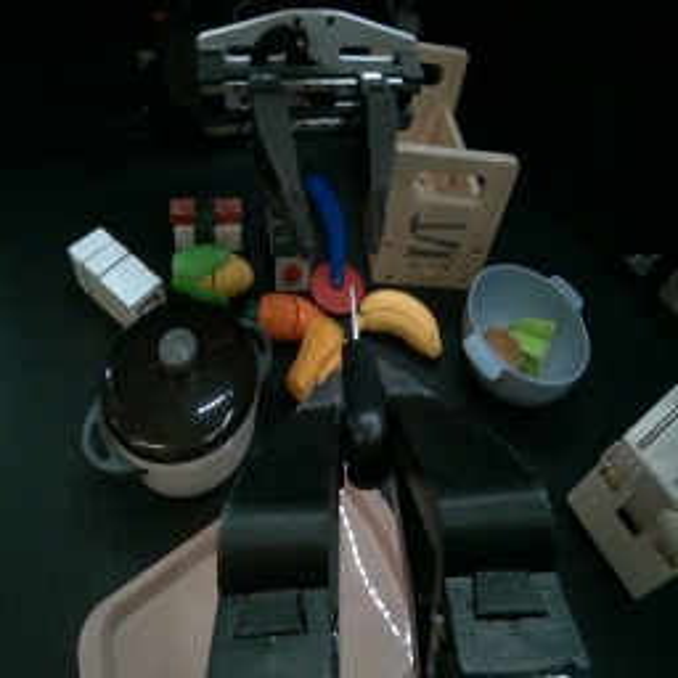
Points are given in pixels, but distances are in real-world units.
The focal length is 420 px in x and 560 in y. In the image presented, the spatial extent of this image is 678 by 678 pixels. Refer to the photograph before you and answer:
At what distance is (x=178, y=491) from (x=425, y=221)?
0.29 metres

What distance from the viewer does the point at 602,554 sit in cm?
34.9

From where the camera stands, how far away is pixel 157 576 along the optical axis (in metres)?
0.29

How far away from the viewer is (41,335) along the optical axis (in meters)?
0.41

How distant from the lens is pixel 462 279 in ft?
1.56

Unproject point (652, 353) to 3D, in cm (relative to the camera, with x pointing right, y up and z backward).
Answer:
(36.9, -1.5, -48.7)

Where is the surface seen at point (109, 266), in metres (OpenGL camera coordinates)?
(-0.232, 0.053, -0.414)

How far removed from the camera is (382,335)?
44.9cm

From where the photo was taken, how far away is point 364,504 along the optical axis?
34.6 cm

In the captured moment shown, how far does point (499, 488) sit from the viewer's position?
0.08 m

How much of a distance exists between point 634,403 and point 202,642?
0.45 m

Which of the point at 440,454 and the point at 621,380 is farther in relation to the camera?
the point at 621,380

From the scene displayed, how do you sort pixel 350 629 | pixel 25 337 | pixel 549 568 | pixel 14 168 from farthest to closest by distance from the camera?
pixel 14 168 > pixel 25 337 > pixel 350 629 > pixel 549 568

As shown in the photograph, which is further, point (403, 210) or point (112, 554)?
point (403, 210)

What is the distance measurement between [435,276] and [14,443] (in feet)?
1.37

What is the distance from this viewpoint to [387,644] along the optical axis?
0.30 metres

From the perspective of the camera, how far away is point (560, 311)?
1.348 ft

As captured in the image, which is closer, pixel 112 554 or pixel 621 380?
pixel 112 554

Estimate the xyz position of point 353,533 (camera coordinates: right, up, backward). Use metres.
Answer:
(0.010, -0.120, -0.339)

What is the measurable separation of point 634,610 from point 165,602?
1.190 feet

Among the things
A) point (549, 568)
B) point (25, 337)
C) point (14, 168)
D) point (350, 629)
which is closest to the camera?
point (549, 568)

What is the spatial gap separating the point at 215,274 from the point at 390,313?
0.605 ft

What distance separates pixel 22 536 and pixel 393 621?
28.0 centimetres
